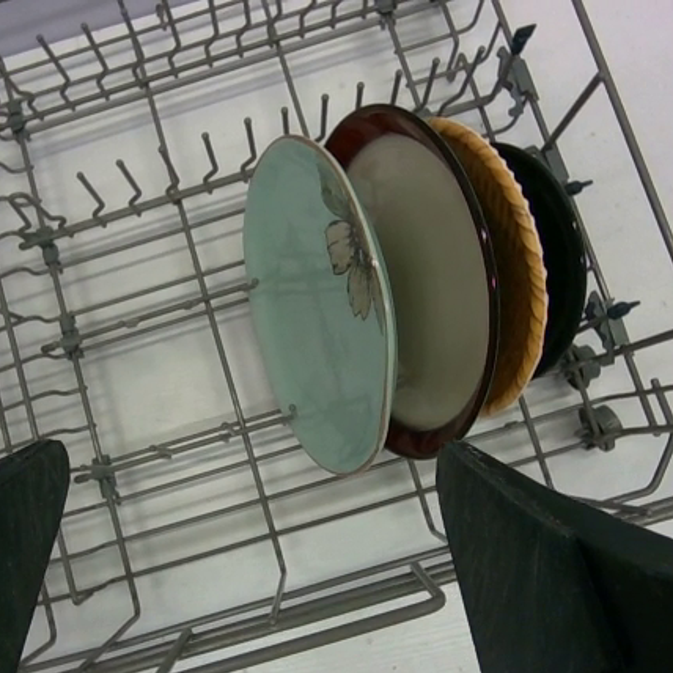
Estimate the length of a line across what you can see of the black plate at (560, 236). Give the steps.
Physical span ≈ 10.6 cm
Edges: (532, 154), (566, 348)
Span in the image = sqrt((566 - 532)^2 + (348 - 154)^2) = 197 px
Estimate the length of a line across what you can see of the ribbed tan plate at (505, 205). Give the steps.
Physical span ≈ 13.2 cm
Edges: (476, 133), (522, 391)
Span in the image = sqrt((522 - 476)^2 + (391 - 133)^2) = 262 px
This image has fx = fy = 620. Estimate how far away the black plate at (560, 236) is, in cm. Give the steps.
Depth = focal length * physical span / span in the image = 620 * 10.6 / 197 = 33.4 cm
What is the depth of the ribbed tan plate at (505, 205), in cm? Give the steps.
Depth = focal length * physical span / span in the image = 620 * 13.2 / 262 = 31.2 cm
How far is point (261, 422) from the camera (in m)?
0.473
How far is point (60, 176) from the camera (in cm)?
48.7
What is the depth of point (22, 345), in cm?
47.7
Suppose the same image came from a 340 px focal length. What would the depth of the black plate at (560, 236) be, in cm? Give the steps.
Depth = focal length * physical span / span in the image = 340 * 10.6 / 197 = 18.3 cm
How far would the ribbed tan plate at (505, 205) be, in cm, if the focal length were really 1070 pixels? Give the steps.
Depth = focal length * physical span / span in the image = 1070 * 13.2 / 262 = 53.9 cm
